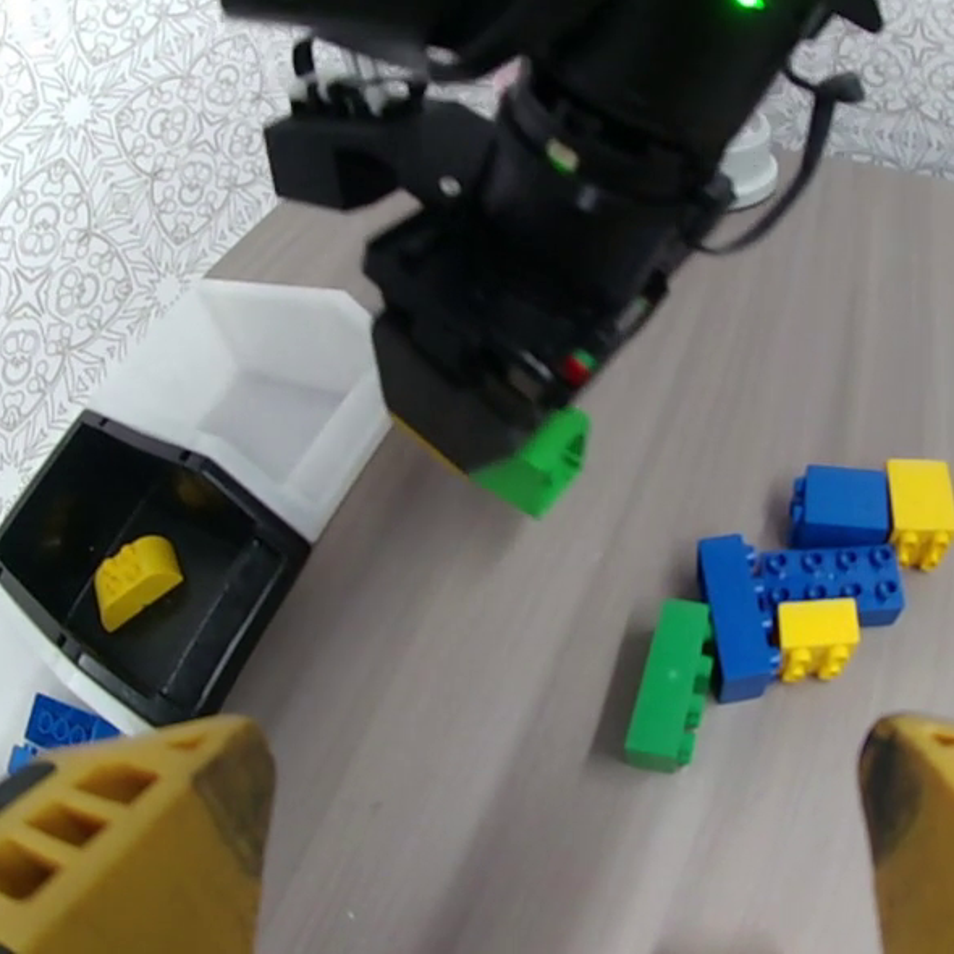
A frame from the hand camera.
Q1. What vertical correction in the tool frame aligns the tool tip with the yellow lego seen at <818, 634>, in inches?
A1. Down: 3.6 inches.

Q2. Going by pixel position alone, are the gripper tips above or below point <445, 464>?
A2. Below.

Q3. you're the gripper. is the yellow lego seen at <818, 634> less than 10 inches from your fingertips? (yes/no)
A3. Yes.

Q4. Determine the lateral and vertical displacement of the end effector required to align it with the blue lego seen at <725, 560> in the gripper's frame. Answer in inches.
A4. Right: 2.7 inches, down: 3.2 inches.

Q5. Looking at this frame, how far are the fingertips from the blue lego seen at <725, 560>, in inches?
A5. Roughly 7.4 inches.

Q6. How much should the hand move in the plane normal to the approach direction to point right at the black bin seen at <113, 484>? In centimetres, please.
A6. Left: 27.7 centimetres, down: 10.3 centimetres.

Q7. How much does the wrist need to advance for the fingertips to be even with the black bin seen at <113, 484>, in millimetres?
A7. Roughly 248 millimetres.

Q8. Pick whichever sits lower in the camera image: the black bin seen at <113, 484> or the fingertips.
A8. The fingertips.

